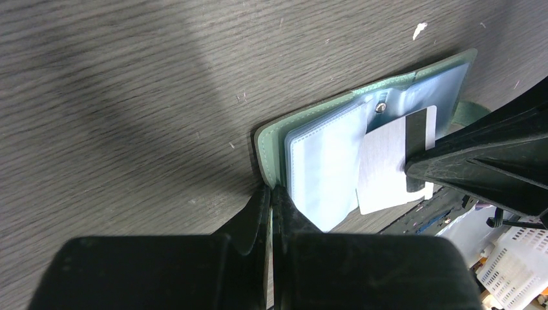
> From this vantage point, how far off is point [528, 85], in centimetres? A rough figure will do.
28 cm
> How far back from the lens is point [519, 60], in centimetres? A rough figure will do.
23 cm
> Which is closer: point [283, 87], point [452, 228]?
point [283, 87]
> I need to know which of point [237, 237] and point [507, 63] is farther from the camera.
point [507, 63]
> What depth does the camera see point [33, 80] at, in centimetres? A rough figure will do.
8 cm
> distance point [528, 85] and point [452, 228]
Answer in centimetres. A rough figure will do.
23 cm
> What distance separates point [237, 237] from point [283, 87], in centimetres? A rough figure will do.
7 cm
